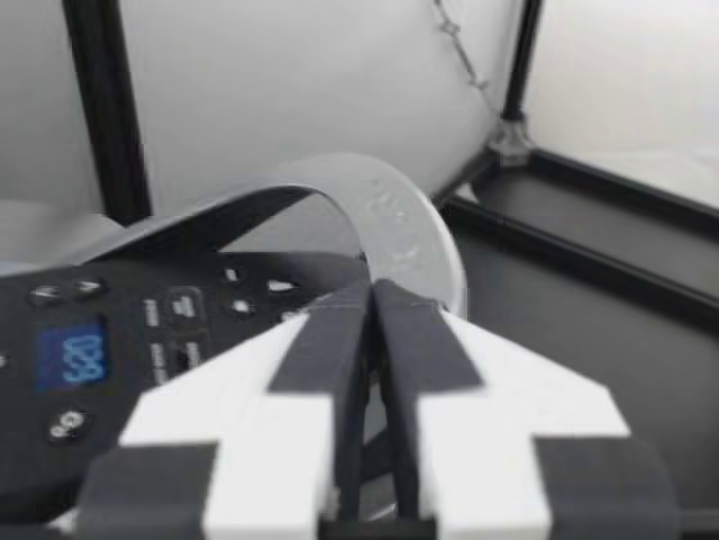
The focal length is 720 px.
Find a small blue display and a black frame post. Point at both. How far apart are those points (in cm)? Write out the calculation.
Small blue display: pixel (71, 351), depth ≈ 19.1 cm
Black frame post: pixel (93, 19), depth ≈ 34.9 cm
Difference in the image plane ≈ 15.4 cm
Depth difference = 34.9 − 19.1 = 15.8 cm
Distance = √(difference in the image plane² + depth difference²) = √(15.4² + 15.8²) = 22.1 cm
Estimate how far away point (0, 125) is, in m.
0.345
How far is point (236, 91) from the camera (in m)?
0.469
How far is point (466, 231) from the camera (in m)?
0.771
